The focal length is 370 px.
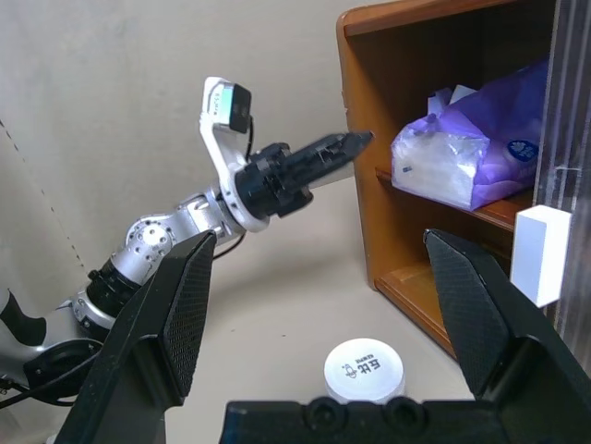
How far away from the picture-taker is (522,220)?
19.4 centimetres

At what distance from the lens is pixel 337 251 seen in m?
0.517

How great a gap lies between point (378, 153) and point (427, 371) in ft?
0.671

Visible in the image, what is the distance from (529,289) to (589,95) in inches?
4.00

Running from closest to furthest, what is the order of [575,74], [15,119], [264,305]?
1. [575,74]
2. [264,305]
3. [15,119]

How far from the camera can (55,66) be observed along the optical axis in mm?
721

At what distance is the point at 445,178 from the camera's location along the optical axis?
0.884 ft

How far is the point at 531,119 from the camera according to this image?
9.93 inches

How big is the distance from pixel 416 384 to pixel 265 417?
29.2 cm

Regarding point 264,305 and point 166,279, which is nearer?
point 166,279

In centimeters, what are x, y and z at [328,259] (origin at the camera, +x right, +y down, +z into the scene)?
(5.1, 5.3, 50.2)

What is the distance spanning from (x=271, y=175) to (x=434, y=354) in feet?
0.722

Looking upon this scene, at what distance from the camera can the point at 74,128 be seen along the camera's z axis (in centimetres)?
76.7

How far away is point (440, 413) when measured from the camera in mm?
61

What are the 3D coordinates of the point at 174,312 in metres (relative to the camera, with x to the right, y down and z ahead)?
(-0.024, 0.018, 0.073)

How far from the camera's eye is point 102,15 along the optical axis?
71.3 cm

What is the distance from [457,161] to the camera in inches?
10.25

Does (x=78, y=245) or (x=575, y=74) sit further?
(x=78, y=245)

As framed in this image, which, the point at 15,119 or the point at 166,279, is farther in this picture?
the point at 15,119

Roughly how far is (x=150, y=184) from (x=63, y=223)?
213 millimetres

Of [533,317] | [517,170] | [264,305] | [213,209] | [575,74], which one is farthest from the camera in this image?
[264,305]

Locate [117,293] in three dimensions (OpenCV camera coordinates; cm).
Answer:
(-15.8, 6.6, 33.0)

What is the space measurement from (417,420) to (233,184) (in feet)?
0.863
